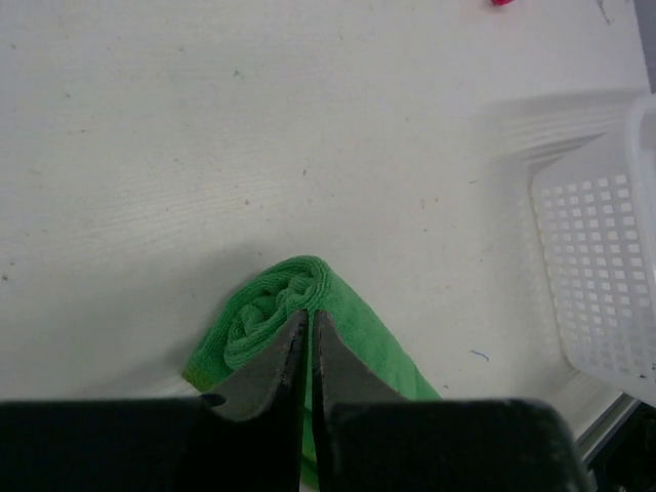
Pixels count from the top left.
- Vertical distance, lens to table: 23 cm
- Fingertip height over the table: 9 cm
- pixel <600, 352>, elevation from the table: 4 cm
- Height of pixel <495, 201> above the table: 0 cm
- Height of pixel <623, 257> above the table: 8 cm
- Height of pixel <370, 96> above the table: 0 cm
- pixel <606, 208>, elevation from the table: 7 cm
